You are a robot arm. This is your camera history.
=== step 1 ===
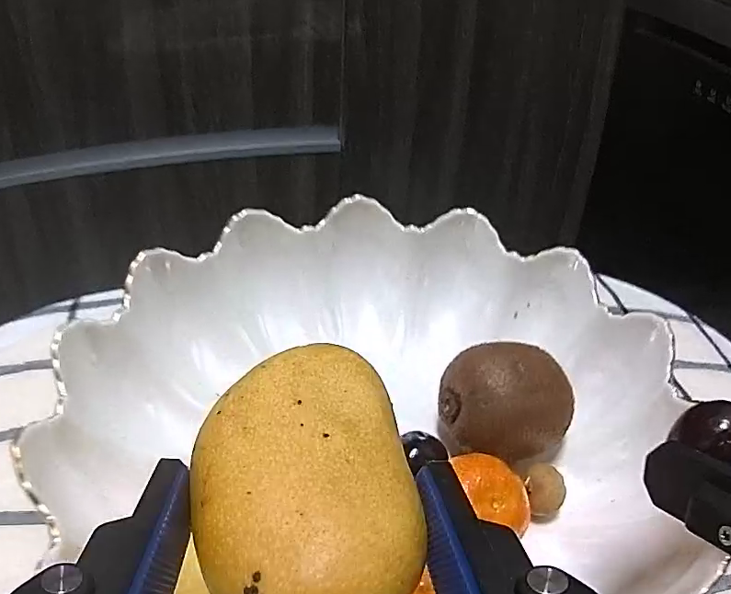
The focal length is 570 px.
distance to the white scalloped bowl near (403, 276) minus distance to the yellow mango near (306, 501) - 228 millimeters.
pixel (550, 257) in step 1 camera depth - 298 millimeters.
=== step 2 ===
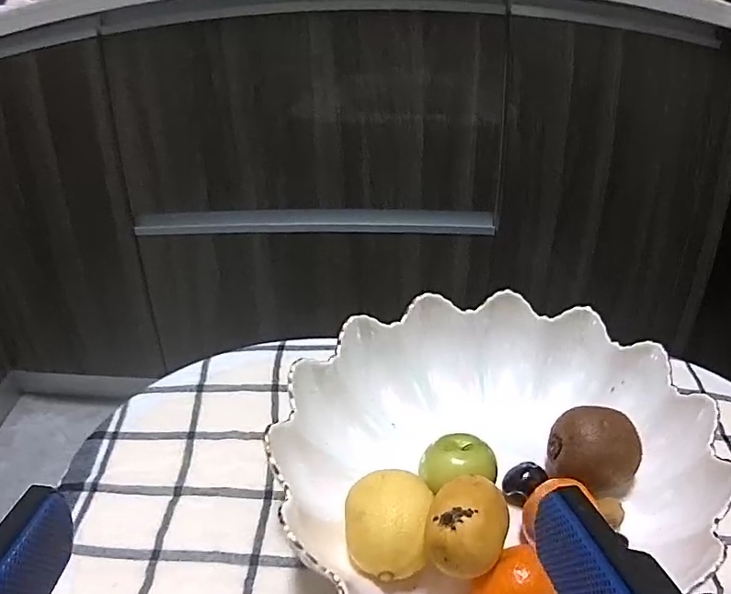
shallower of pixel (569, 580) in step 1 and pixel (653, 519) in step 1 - Pixel (569, 580) in step 1.
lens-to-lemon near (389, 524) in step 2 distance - 272 millimeters.
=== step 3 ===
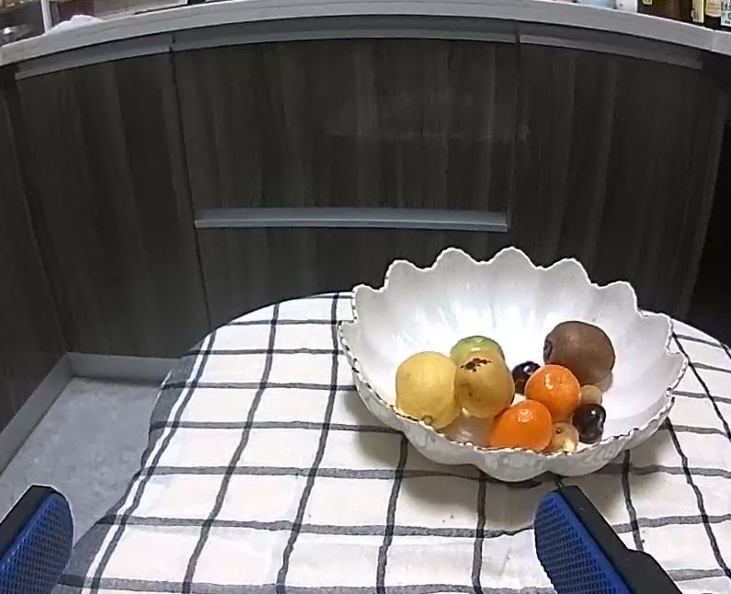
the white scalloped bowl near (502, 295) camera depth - 560 millimeters.
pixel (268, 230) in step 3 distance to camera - 1047 millimeters.
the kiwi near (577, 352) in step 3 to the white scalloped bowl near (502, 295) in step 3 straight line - 128 millimeters.
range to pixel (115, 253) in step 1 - 775 millimeters.
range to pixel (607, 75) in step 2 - 742 millimeters.
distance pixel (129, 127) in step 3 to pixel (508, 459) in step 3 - 919 millimeters.
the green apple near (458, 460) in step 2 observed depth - 316 millimeters.
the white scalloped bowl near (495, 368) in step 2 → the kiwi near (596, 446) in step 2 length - 120 millimeters.
